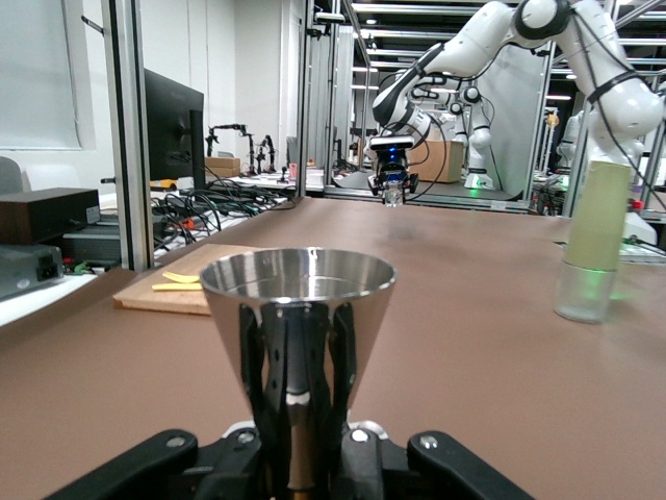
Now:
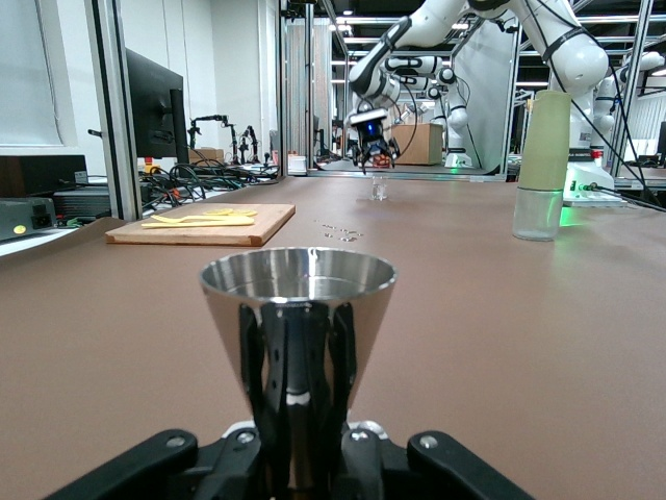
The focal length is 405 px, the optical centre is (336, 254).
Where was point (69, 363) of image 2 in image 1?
out of view
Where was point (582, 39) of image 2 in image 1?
[635, 83]
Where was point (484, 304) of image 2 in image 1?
[541, 448]
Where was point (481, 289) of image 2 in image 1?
[532, 415]
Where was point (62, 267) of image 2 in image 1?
[63, 349]
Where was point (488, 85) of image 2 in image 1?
[514, 106]
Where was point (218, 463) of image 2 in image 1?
on the gripper
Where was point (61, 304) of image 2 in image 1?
[54, 426]
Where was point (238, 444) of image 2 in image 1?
on the gripper
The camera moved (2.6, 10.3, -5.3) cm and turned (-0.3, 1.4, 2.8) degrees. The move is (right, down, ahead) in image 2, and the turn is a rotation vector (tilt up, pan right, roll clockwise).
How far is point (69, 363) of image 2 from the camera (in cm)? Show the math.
In image 1: out of view, so can't triangulate
Depth ≈ 27.6 cm
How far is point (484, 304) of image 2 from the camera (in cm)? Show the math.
In image 1: (541, 448)
Lens distortion: small
Corrected for the turn = (541, 448) rotated by (0.3, -1.4, -2.8) degrees = (537, 433)
Disparity in y = 433 - 304 = 129 px
Pixels from centre = 433 - 254 = 179 px
Depth = (focal length × move down - pixels from centre × move ahead) / disparity = (405 × 10.3 - 179 × (-5.3)) / 129 = (4171.5 - (-948.7)) / 129 = 5120.2 / 129 = 39.7 cm
